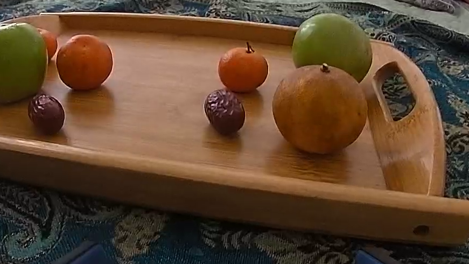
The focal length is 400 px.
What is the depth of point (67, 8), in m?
0.505
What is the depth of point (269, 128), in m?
0.236
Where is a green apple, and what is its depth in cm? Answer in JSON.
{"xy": [327, 39], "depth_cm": 25.8}
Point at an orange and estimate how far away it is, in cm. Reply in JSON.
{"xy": [84, 60], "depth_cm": 25.1}
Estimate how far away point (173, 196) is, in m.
0.171
